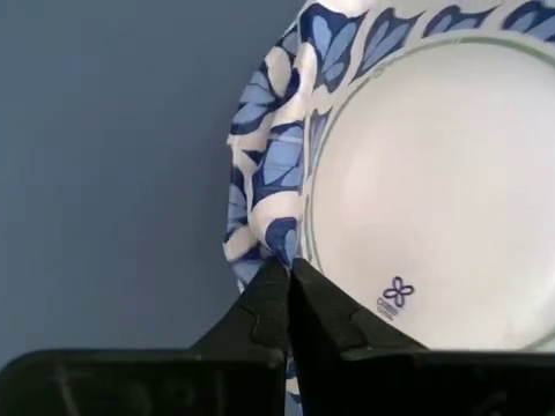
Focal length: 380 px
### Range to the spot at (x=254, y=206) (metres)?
Roughly 0.105 metres

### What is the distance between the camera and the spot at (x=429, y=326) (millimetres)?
Roughly 164 millimetres

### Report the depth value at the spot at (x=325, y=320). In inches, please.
Roughly 2.7 inches

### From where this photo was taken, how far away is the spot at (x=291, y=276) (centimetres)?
Roughly 9.3 centimetres

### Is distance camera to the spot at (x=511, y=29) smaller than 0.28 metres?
Yes

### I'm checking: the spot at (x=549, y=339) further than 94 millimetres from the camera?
Yes

